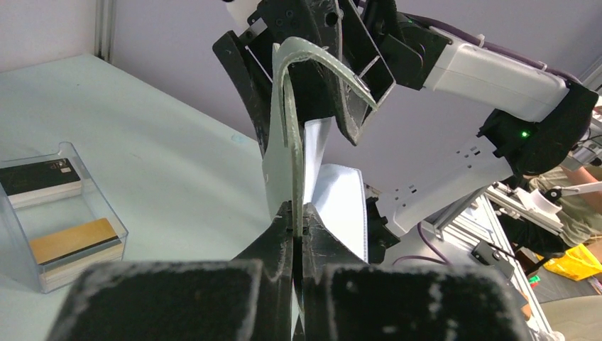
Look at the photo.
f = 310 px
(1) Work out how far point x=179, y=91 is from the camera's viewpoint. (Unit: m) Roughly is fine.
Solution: 0.82m
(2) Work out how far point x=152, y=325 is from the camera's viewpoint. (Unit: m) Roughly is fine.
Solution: 0.03m
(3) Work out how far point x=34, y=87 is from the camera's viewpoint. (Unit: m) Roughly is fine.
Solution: 0.60m
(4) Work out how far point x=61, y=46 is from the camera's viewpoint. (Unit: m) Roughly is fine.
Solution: 0.68m
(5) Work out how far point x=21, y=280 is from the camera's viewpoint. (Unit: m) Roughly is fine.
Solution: 0.36m
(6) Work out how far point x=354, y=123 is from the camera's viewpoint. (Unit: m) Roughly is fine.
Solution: 0.18m
